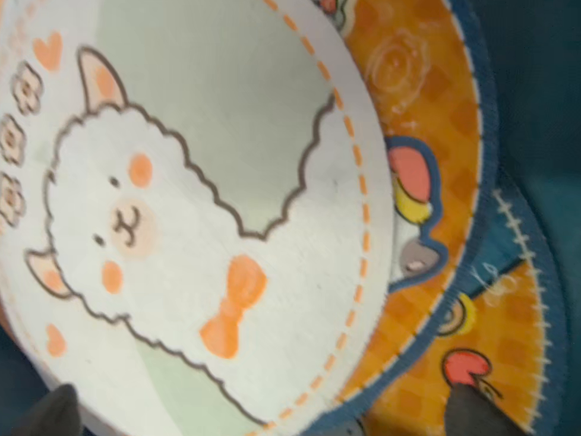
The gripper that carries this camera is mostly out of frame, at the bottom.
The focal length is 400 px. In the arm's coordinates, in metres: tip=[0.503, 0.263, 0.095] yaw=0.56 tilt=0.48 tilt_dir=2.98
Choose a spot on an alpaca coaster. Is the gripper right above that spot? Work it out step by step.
Alpaca coaster: at (182, 206)
Where the gripper would land: (295, 349)
Gap right in the image ≈ -0.039 m
Gap up in the image ≈ 0.039 m
Image right, in the arm's axes = (cos(yaw), sin(yaw)) = (cos(0.56), sin(0.56)) = (0.847, 0.531)
Image up, in the arm's axes = (-sin(yaw), cos(yaw)) = (-0.531, 0.847)
Move = gap right × image right + gap up × image up = -0.039 × (0.847, 0.531) + 0.039 × (-0.531, 0.847) = (-0.054, 0.012) m
New position = tip + move = (0.503, 0.263) + (-0.054, 0.012) = (0.449, 0.275) m
Distance to move = √((-0.054)² + 0.012²) = 0.055 m
Lined up (within 0.02 m)? 0.055 ≥ 0.02, so no
